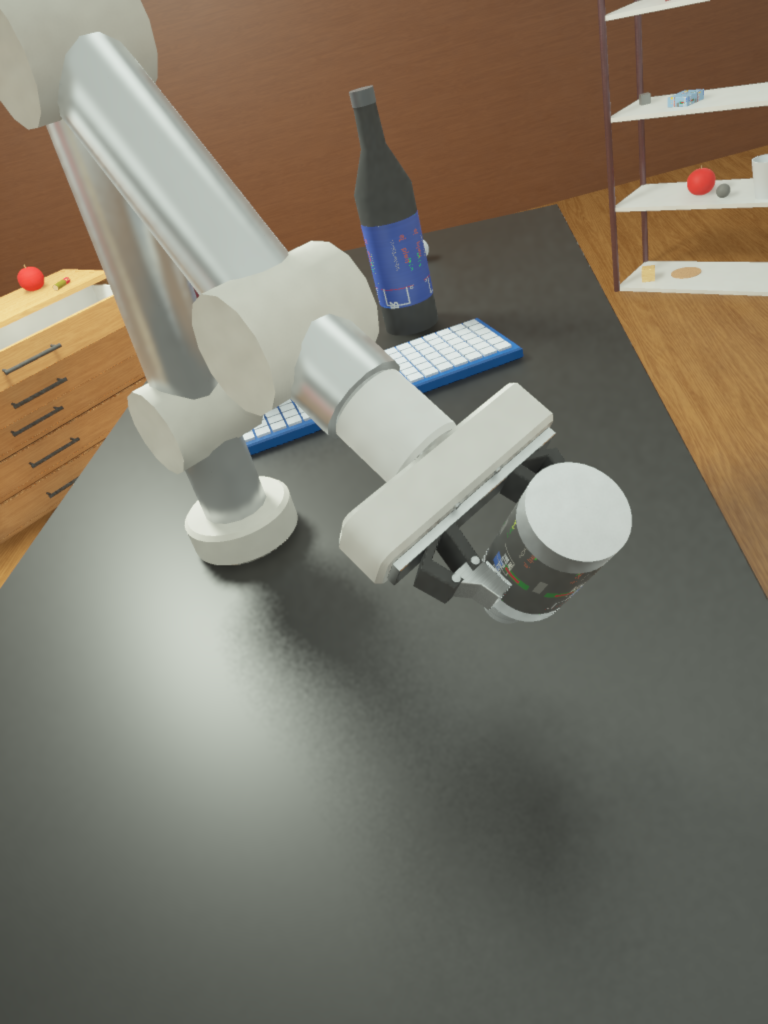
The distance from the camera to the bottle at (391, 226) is 0.96m.
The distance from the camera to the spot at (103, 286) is 2.25m.
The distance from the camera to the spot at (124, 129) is 0.45m.
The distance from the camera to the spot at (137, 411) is 0.64m.
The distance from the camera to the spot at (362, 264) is 1.37m.
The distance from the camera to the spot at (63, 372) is 2.07m.
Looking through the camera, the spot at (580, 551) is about 0.35m away.
